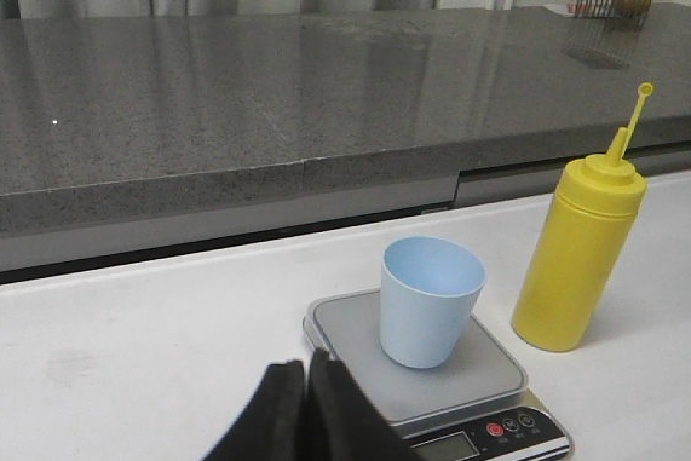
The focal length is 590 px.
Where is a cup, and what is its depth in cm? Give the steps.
Pixel: (433, 277)
Edges: (425, 366), (436, 237)
Apparent span = √((436 - 425)² + (366 - 237)²) = 129 px
Real span ≈ 9.9 cm
Distance from the camera = focal length · real span / apparent span = 590 · 9.9 / 129 = 45.3 cm
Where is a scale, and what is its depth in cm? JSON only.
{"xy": [468, 414], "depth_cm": 44.4}
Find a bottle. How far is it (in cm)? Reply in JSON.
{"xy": [600, 190], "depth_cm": 45.7}
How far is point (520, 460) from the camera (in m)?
0.42
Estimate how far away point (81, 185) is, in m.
0.54
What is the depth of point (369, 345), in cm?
48.1
